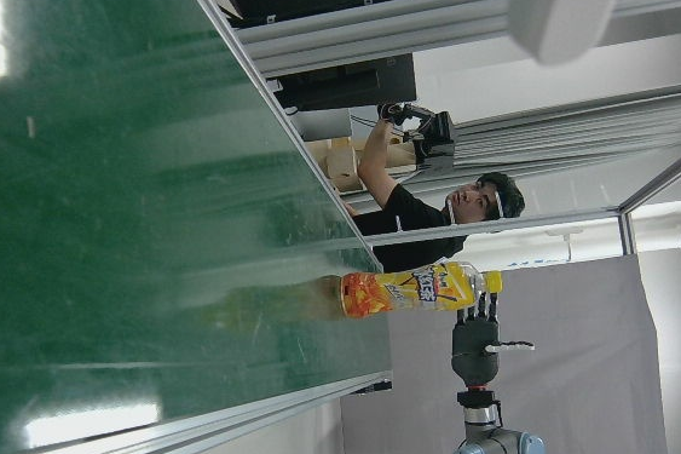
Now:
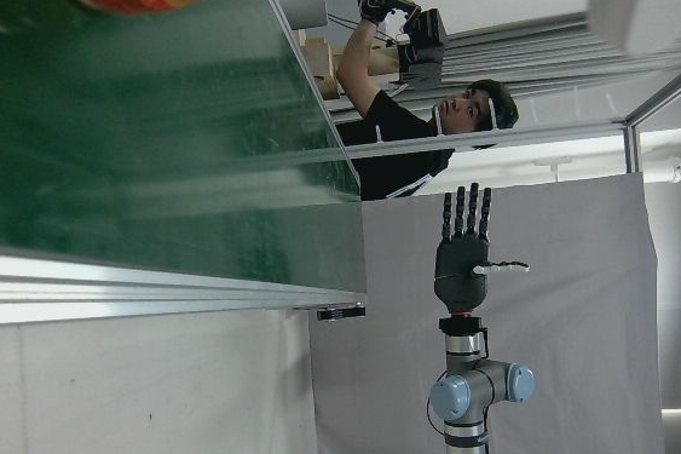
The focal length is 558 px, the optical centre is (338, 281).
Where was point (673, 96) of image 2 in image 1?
[655, 192]
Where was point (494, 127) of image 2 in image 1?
[501, 217]
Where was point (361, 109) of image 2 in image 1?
[380, 201]
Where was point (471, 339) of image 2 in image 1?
[486, 410]
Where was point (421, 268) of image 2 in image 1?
[440, 343]
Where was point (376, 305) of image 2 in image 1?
[401, 378]
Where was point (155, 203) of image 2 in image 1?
[274, 358]
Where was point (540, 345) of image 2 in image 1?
[552, 413]
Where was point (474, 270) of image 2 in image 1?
[486, 349]
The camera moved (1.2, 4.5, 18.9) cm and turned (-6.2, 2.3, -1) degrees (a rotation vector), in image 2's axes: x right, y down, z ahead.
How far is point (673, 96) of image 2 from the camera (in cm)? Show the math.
In image 1: (655, 192)
Lens distortion: small
Corrected for the turn = (655, 192) rotated by (6.2, -2.3, 1) degrees = (635, 137)
Shift in y = 137 − 96 = 41 px
Pixels from centre = 137 − 281 = -144 px
Depth = (focal length × move down − pixels from centre × move ahead) / shift = (558 × 4.5 − (-144) × 18.9) / 41 = (2511 − (-2721.6)) / 41 = 5232.6 / 41 = 127.6 cm
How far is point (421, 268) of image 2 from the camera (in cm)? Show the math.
In image 1: (440, 343)
Lens distortion: small
Corrected for the turn = (440, 343) rotated by (6.2, -2.3, 1) degrees = (416, 284)
Shift in y = 284 − 268 = 16 px
Pixels from centre = 284 − 281 = 3 px
Depth = (focal length × move down − pixels from centre × move ahead) / shift = (558 × 4.5 − 3 × 18.9) / 16 = (2511 − 56.7) / 16 = 2454.3 / 16 = 153.4 cm
